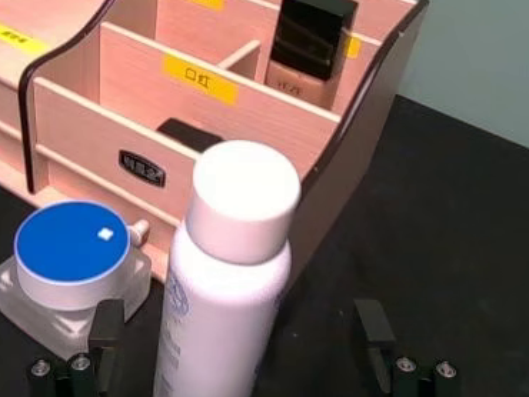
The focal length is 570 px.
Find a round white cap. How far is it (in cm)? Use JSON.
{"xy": [246, 183], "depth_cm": 17.3}
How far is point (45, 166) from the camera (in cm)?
35.0
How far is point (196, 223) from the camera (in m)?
0.176
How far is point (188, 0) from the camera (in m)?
0.375
